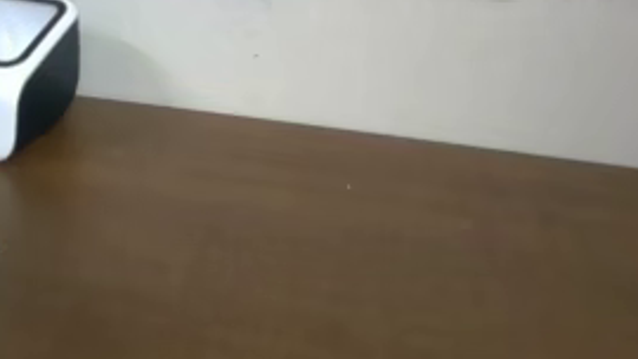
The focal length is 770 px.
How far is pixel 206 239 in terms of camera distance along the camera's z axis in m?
0.462

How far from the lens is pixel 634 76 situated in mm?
610

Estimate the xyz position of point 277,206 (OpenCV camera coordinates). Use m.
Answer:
(-0.029, 0.018, 0.511)

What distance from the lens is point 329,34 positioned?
604mm

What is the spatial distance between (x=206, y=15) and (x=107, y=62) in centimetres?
9.4

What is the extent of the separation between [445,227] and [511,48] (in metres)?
0.164

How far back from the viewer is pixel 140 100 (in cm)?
63.5

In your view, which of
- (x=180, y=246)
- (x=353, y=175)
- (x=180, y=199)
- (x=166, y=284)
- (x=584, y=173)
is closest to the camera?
(x=166, y=284)

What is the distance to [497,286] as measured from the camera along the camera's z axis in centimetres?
46.6

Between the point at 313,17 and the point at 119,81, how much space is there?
16.8 centimetres

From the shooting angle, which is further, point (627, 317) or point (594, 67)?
point (594, 67)

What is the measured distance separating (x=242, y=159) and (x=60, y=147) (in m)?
0.135

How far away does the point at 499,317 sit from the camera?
0.440 m

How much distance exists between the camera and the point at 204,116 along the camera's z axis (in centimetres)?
62.7

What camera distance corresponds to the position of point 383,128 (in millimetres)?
637

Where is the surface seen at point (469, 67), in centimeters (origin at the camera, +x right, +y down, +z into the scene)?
(10.7, -8.3, 61.2)

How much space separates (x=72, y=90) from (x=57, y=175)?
0.110m

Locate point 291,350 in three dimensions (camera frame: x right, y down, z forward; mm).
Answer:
(-15, 85, 385)

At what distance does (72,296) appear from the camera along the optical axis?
393 mm

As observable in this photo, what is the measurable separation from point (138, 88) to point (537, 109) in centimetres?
31.1

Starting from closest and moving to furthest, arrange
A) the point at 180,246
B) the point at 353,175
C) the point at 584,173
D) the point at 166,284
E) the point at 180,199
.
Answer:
the point at 166,284
the point at 180,246
the point at 180,199
the point at 353,175
the point at 584,173

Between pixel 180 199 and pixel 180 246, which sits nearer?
pixel 180 246

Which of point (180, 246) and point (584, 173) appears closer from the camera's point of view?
point (180, 246)
